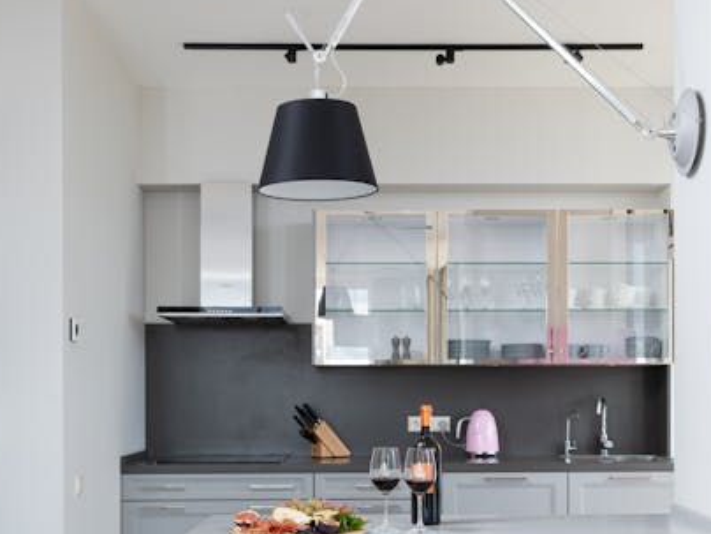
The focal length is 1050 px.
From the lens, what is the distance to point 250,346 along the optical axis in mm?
5833

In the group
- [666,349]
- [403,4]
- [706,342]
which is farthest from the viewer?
[666,349]

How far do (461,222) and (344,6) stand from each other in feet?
4.66

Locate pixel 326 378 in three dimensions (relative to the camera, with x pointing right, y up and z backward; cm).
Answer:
(-16, -62, -582)

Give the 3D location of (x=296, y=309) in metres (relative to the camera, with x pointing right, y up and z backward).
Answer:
(-0.33, -0.24, -5.88)

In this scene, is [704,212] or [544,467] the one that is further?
[544,467]

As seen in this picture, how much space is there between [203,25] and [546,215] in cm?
196

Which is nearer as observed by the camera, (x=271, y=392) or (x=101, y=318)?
(x=101, y=318)

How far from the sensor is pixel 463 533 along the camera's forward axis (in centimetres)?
252

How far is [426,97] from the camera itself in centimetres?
568

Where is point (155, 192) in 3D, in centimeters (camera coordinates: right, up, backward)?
(-110, 40, -593)

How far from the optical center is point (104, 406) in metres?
4.80

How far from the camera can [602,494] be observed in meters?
5.11

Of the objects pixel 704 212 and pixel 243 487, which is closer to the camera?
pixel 704 212

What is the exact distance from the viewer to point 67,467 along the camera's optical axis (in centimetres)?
411

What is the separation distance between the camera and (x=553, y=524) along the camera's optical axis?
2.69m

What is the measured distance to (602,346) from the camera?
5.47 meters

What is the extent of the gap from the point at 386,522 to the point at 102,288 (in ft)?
8.39

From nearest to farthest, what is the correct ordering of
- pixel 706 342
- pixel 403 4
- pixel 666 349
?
pixel 706 342
pixel 403 4
pixel 666 349

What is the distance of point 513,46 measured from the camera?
197 inches

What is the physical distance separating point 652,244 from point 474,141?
1.08m

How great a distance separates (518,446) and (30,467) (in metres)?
2.78

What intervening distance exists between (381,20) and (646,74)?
153 centimetres
